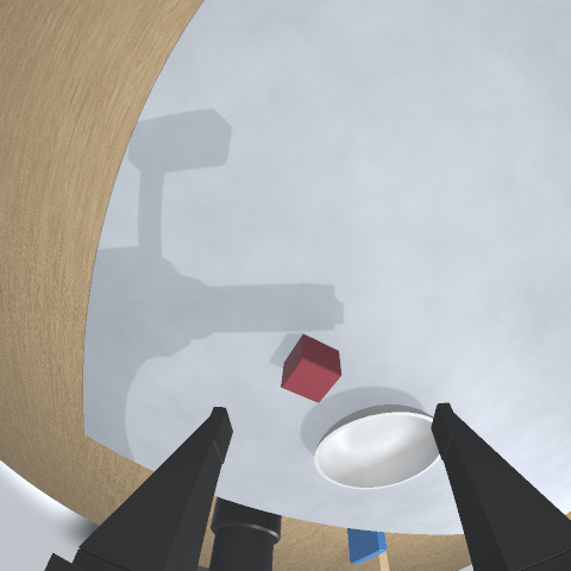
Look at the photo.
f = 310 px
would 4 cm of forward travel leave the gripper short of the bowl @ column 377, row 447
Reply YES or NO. YES.
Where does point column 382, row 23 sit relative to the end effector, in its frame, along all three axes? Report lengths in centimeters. Right by 2.8 cm, up by 17.3 cm, forward by 8.1 cm.
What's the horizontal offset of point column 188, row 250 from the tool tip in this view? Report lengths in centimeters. Left by 8.3 cm.
